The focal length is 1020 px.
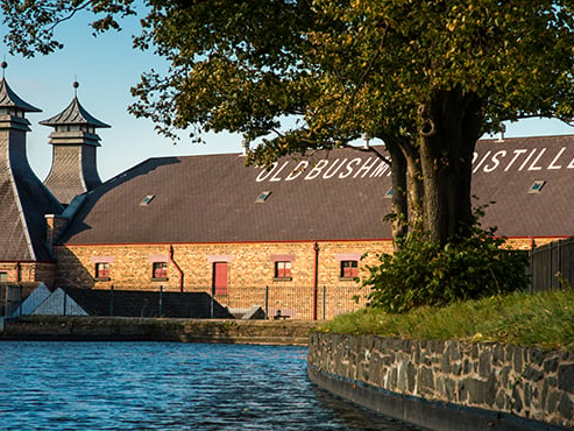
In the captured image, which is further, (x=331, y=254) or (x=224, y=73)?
(x=331, y=254)

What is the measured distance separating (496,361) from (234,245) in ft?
130

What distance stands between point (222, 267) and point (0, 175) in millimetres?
15638

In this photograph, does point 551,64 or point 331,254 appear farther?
point 331,254

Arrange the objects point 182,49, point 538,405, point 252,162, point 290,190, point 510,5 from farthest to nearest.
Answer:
1. point 290,190
2. point 252,162
3. point 182,49
4. point 510,5
5. point 538,405

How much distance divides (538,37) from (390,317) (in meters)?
5.34

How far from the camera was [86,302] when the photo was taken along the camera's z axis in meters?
44.3

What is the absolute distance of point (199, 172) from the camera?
57.3m

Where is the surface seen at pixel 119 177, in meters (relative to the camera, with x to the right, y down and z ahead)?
(-9.81, -2.21, 60.02)

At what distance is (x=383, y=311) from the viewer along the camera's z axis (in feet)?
62.8

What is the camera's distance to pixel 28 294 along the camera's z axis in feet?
156

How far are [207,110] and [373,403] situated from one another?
12.9 m

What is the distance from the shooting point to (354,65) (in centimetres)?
2108

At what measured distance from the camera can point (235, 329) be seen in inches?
1503

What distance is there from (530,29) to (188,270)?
1488 inches

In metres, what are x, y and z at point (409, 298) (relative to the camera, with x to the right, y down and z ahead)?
(2.22, 1.51, 18.53)

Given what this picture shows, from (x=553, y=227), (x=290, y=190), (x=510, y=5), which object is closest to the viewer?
(x=510, y=5)

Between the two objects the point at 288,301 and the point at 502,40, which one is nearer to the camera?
the point at 502,40

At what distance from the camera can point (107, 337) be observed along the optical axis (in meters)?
39.0

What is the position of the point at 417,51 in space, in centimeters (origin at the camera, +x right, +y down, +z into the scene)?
(231, -289, 1803)

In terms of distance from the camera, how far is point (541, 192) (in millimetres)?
46605

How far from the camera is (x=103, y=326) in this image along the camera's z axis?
39470 mm

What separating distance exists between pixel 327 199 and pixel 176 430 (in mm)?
39233
